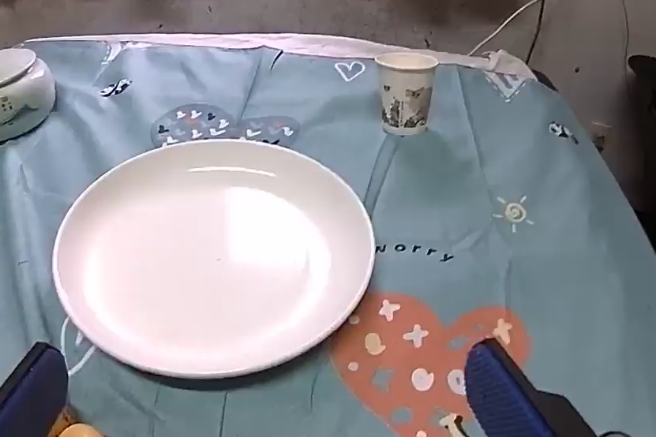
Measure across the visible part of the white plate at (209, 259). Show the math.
Real size ≈ 25.0 cm
Edge pixels: (53, 274), (374, 244)
Size in the image = √((374 - 53)² + (274 - 244)²) = 322 px
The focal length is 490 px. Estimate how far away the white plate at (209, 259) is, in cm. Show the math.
Depth = focal length × real size / size in the image = 490 × 25.0 / 322 = 38.0 cm
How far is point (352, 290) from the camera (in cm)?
34.5
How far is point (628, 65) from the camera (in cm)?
93.2
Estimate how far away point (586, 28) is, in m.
1.00
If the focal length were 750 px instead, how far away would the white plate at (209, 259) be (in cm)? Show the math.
Depth = focal length × real size / size in the image = 750 × 25.0 / 322 = 58.2 cm
